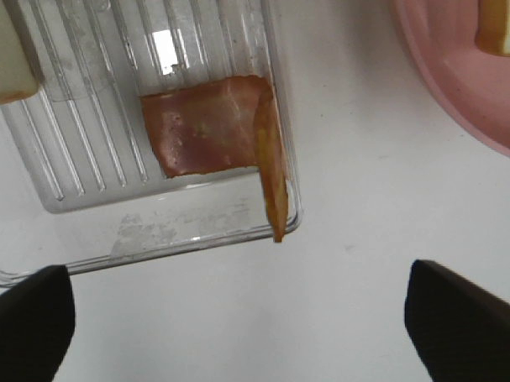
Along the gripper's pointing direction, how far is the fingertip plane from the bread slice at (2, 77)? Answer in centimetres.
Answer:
That'd be 6.7 cm.
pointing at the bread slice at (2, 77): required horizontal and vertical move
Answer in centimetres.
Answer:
The move is 9.1 cm left and 5.3 cm up.
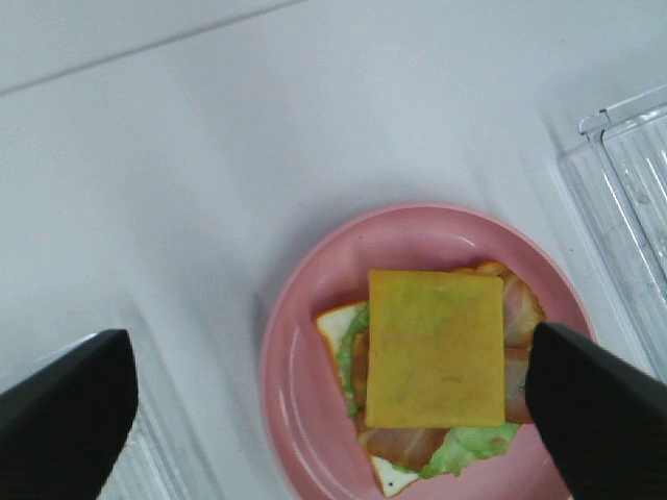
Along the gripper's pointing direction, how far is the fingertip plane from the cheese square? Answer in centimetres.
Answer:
That'd be 14.8 cm.
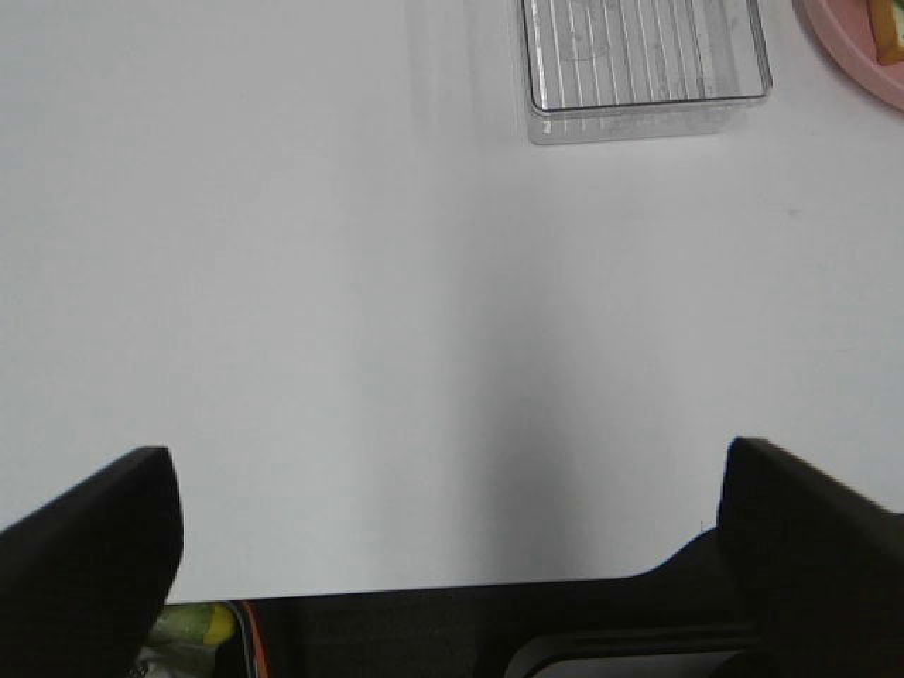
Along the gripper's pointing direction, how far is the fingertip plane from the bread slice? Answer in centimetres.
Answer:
That'd be 34.8 cm.
